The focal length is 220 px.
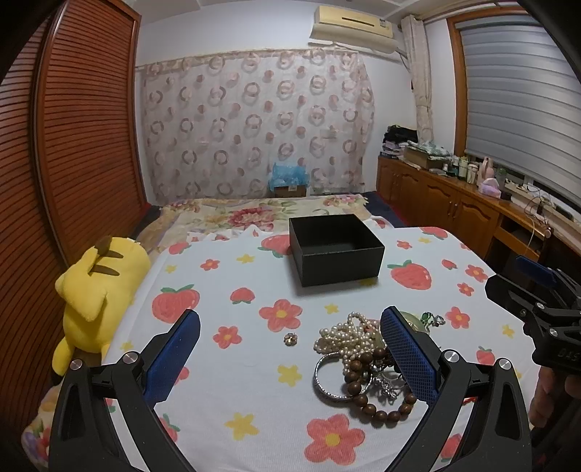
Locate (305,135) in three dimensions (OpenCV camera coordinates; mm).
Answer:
(143, -1084, 1980)

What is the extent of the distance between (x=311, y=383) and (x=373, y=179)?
2.433 m

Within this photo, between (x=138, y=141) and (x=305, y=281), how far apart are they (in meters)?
2.293

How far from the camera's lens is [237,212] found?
1330mm

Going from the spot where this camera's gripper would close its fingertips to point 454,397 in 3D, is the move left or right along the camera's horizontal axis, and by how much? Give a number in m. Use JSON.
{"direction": "right", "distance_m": 0.049}

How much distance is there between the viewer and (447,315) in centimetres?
25.6

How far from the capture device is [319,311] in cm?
28.7

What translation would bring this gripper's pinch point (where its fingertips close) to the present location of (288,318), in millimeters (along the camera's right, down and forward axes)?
(-2, 57, 147)

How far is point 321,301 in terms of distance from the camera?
302 mm

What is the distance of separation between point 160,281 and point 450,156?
2085 mm

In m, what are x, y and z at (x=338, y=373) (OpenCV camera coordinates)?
(0.051, 0.134, 0.207)

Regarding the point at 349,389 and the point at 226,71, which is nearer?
the point at 349,389

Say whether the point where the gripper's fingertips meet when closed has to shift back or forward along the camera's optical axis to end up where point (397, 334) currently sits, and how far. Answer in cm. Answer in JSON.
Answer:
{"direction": "back", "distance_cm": 4.3}

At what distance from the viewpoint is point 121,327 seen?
0.794 ft

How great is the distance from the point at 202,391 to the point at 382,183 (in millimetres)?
2441

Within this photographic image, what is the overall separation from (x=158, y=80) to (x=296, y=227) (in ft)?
7.412

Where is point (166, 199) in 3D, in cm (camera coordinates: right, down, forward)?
(-129.4, -49.9, 204.4)

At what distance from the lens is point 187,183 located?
2.009 m

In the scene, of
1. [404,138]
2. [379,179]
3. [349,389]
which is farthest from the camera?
[379,179]

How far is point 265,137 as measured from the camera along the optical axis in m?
1.938

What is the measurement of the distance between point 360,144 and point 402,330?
2325 millimetres

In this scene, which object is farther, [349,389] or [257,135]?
[257,135]

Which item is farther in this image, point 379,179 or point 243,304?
point 379,179

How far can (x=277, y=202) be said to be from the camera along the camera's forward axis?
1.435m

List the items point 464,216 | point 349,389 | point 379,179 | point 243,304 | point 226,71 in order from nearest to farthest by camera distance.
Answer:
point 349,389
point 243,304
point 464,216
point 226,71
point 379,179

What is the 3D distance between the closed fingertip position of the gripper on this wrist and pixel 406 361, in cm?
7.5

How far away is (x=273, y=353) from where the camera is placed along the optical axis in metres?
0.232
